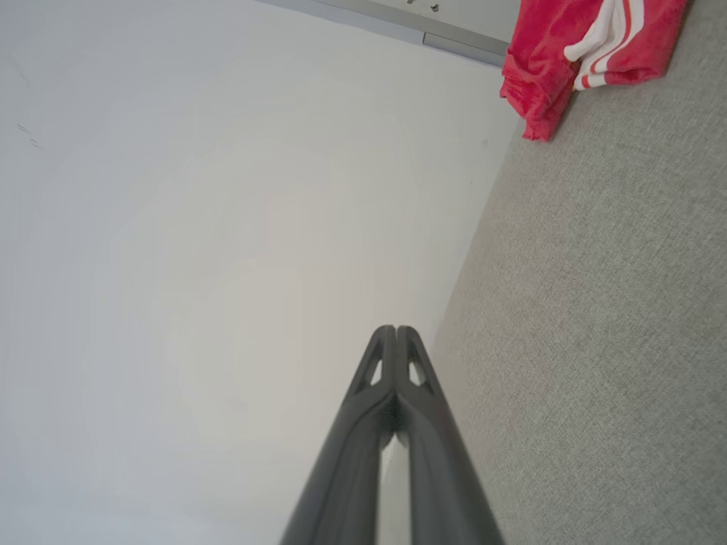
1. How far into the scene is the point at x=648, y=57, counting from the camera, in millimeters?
Around 163 millimeters
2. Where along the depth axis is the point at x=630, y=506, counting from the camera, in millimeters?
Around 144 millimeters
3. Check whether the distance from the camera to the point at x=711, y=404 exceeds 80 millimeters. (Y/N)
Y
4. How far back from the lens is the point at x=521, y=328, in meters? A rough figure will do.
Around 0.24 meters
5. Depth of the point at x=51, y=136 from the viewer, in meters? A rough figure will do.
Around 0.47 meters
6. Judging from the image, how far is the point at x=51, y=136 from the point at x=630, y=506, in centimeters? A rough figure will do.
Around 65 centimeters
